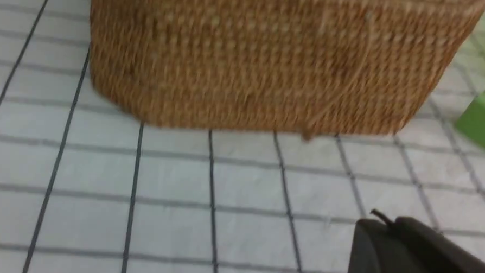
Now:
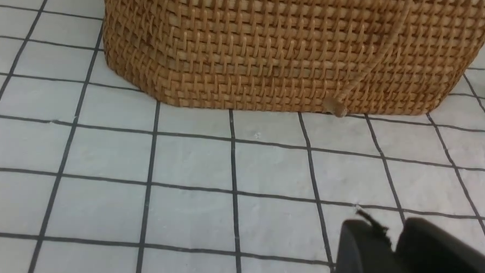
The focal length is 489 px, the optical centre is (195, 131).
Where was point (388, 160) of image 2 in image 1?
[355, 178]
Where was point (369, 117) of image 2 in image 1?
[339, 137]
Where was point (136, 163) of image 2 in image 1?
[121, 179]
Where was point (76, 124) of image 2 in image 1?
[64, 145]
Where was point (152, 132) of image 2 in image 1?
[136, 151]
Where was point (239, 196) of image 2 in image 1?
[216, 212]
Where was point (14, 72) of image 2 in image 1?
[6, 96]
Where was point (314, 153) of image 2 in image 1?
[287, 172]
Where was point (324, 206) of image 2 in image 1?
[295, 219]
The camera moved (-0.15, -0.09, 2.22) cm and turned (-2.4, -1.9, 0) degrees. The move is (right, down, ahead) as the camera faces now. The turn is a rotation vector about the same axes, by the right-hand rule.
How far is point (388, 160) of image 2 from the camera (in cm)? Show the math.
Match in image 1: (355, 178)
Lens distortion: small
Corrected for the turn = (355, 178) rotated by (2.4, 1.9, 0) degrees = (373, 158)
Parallax in x = 373 - 388 = -15 px
Pixels from centre = 373 - 195 = 178 px
Depth = (focal length * move right - pixels from centre * move ahead) / parallax = (489 * (-0.15) - 178 * 2.22) / (-15) = (-73.35 - 395.16) / (-15) = -468.51 / (-15) = 31.2 cm
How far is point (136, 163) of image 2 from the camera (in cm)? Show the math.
Match in image 1: (121, 179)
Lens distortion: small
Corrected for the turn = (121, 179) rotated by (2.4, 1.9, 0) degrees = (138, 158)
Parallax in y = 158 - 163 = -5 px, too small to triangulate
Depth by eye ≈ 27.4 cm
